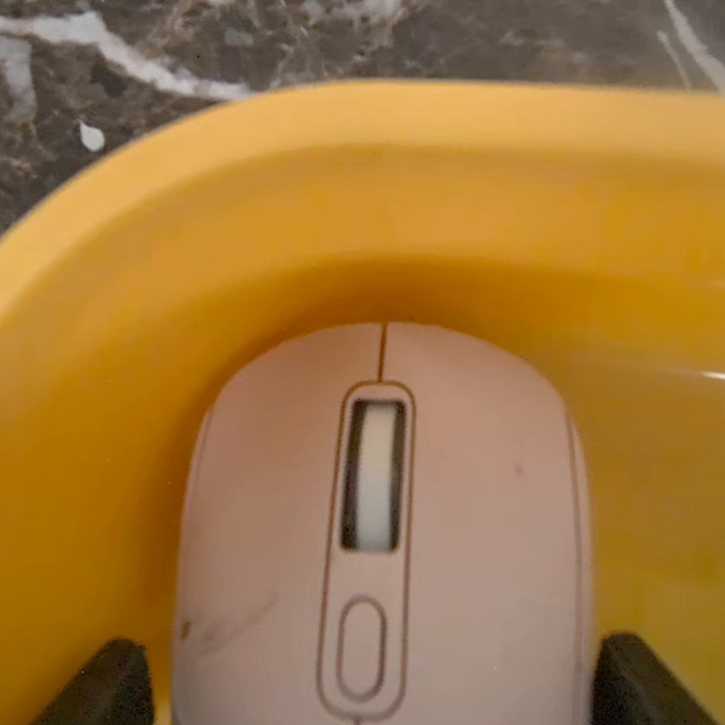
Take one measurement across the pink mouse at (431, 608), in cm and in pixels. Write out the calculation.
Actual span ≈ 5.2 cm
Opposite edges: (175, 608), (593, 608)
Apparent span = 593 - 175 = 418 px
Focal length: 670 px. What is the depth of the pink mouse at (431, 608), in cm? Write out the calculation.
Depth = focal length * actual span / apparent span = 670 * 5.2 / 418 = 8.3 cm
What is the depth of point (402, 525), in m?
0.08
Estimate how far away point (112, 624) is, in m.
0.09
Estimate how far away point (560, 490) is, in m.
0.09
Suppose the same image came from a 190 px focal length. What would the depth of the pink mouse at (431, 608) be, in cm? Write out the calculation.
Depth = focal length * actual span / apparent span = 190 * 5.2 / 418 = 2.4 cm
